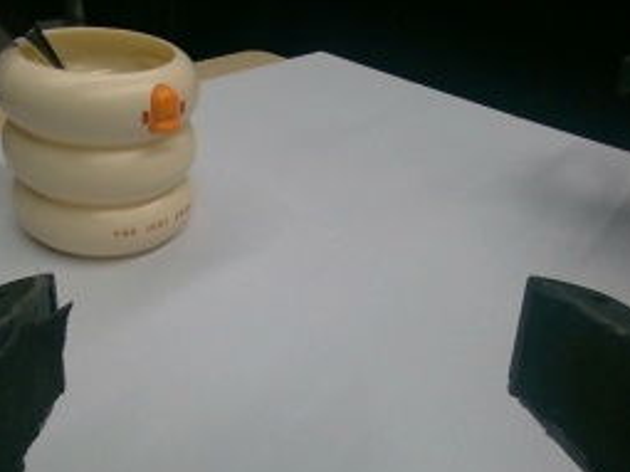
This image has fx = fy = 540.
### Would a ruler show the cup at x=95, y=137 as wider than 22 cm? Yes or no?
No.

### Distance of the cup at x=95, y=137 from the lens in centimeters?
24.7 cm.

